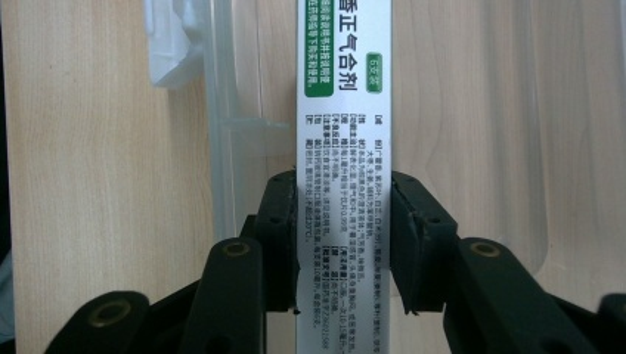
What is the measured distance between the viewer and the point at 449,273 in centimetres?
7.3

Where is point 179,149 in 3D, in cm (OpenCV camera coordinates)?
(-8.0, -1.6, 19.2)

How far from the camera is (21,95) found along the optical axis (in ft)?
0.610

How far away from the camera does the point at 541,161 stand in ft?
0.666

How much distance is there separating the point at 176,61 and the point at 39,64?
126 mm

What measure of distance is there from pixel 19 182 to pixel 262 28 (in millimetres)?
169

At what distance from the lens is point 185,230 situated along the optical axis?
191 millimetres

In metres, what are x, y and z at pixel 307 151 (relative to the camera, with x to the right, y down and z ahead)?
(-0.001, -0.007, 0.089)

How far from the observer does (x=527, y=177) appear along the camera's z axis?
0.663 feet

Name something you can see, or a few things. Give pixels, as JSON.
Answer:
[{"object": "clear plastic bin", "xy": [222, 111]}]

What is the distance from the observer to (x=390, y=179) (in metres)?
0.089

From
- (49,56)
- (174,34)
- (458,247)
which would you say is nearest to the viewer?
(458,247)

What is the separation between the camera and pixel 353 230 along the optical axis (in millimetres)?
90

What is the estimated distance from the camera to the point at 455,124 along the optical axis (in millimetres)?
201

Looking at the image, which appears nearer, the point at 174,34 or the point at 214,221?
the point at 174,34

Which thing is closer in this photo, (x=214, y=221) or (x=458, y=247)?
(x=458, y=247)

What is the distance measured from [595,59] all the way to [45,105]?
13.50 inches

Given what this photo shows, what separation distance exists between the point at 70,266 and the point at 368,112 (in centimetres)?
19.8
